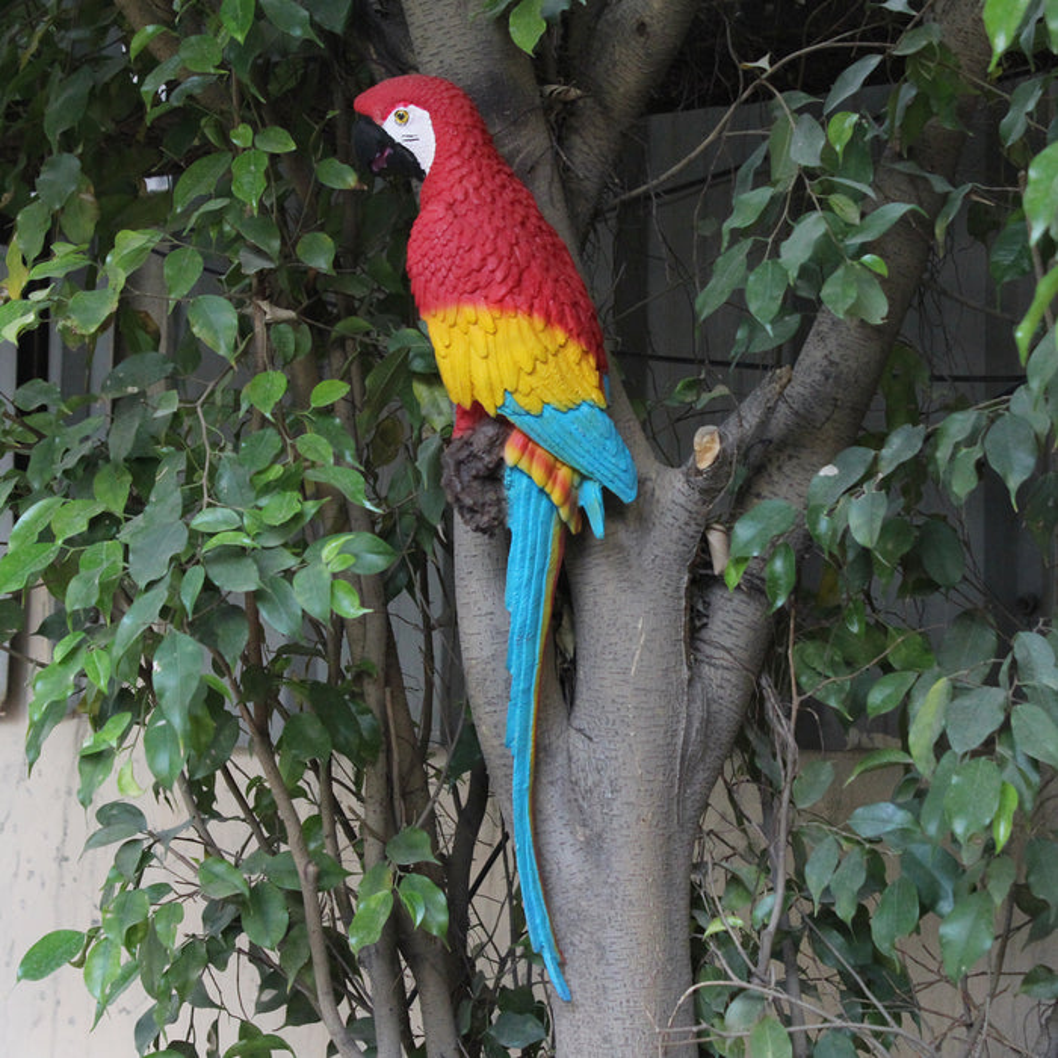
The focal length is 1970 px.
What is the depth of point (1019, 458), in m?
1.176
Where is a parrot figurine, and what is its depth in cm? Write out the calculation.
Pixel: (505, 377)
Opposite edges: (445, 82), (566, 996)
Size in pixels = sqrt((566 - 445)**2 + (996 - 82)**2) = 922 px
True size ~ 60.4 cm
Distance from the camera = focal length * true size / size in pixels = 1970 * 60.4 / 922 = 129.1 cm
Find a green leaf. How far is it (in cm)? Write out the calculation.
Pixel: (177, 679)
Opposite edges: (177, 632), (180, 739)
Size in pixels = sqrt((180 - 177)**2 + (739 - 632)**2) = 107 px
True size ~ 6.7 cm
Distance from the camera = focal length * true size / size in pixels = 1970 * 6.7 / 107 = 123.4 cm
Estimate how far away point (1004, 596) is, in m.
1.629
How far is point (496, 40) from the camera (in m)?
1.349
